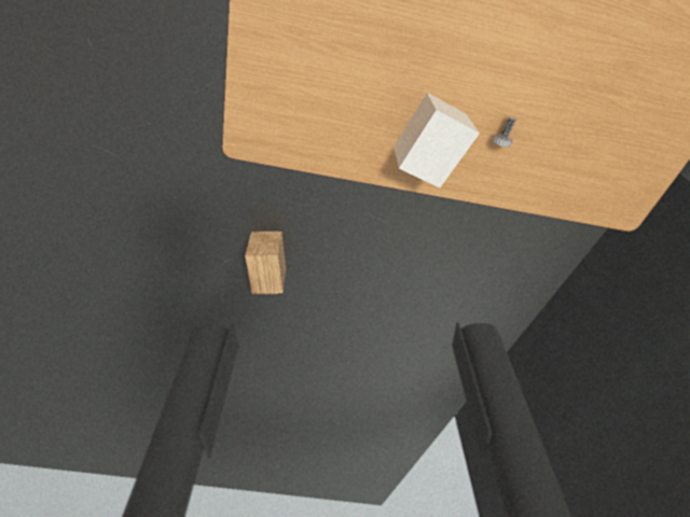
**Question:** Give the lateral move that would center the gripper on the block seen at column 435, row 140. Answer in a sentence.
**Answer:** It's 8.3 cm right.

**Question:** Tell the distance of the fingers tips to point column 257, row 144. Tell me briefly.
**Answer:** Close to 36.6 cm.

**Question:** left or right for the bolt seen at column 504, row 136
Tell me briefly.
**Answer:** Hmm, right.

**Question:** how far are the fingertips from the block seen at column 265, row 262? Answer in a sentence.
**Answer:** The block seen at column 265, row 262 is 37.4 cm away.

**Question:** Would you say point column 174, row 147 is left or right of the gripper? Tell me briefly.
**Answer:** Left, judging by the image.

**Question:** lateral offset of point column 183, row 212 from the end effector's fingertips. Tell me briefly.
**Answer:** 18.2 cm left.

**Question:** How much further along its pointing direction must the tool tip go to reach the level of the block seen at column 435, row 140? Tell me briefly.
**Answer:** 29.9 cm.

